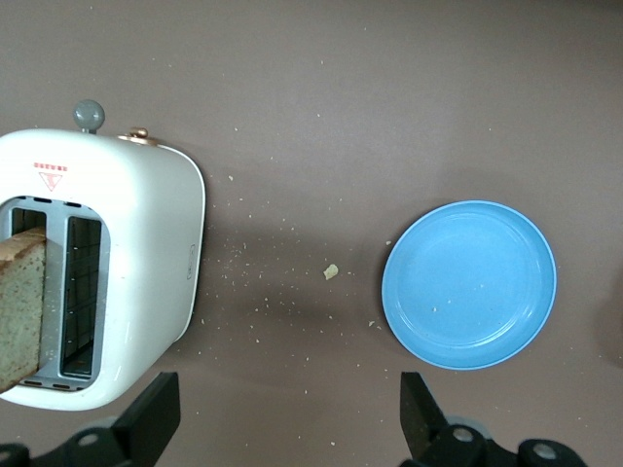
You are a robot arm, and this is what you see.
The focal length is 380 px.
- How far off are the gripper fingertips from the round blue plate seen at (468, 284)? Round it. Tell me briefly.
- 34 cm.
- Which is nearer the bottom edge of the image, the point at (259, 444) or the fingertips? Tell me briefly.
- The point at (259, 444) is closer to the bottom edge than the fingertips.
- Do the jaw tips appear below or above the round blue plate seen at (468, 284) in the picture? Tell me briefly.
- The jaw tips appear below the round blue plate seen at (468, 284) in the picture.
